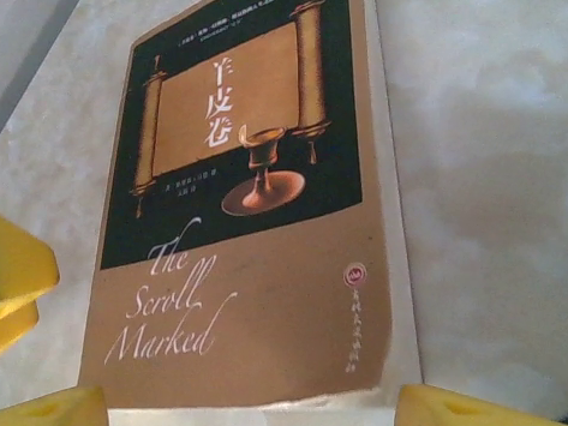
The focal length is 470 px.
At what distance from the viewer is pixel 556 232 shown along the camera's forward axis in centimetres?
15.3

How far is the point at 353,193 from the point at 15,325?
156 millimetres

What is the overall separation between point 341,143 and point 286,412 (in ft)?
0.326

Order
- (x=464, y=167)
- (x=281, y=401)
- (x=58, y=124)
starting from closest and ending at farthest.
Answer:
(x=281, y=401), (x=464, y=167), (x=58, y=124)

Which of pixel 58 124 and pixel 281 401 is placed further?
pixel 58 124

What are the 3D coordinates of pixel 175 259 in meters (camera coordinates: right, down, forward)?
(-0.046, 0.020, 0.198)

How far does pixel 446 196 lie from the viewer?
0.569 ft

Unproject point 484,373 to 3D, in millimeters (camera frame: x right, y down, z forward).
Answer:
(61, 49, 145)

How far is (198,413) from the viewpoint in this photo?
0.599 ft

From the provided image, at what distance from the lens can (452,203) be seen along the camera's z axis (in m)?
0.171

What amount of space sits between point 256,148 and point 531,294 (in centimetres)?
11.4

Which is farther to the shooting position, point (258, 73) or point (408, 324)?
point (258, 73)

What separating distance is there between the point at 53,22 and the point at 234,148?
327 mm

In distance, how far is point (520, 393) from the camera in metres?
0.140

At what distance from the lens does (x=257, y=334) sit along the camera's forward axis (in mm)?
160

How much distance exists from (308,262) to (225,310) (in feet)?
0.121

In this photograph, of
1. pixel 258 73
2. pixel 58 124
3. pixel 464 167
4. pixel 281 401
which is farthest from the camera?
pixel 58 124

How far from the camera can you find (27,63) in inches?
16.40

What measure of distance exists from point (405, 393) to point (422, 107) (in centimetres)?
13.1

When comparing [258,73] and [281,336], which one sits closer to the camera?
[281,336]

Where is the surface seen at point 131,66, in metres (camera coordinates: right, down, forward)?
(-0.090, -0.086, 0.274)

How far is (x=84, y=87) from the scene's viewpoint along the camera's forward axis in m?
0.319

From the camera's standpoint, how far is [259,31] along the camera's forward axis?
227 millimetres
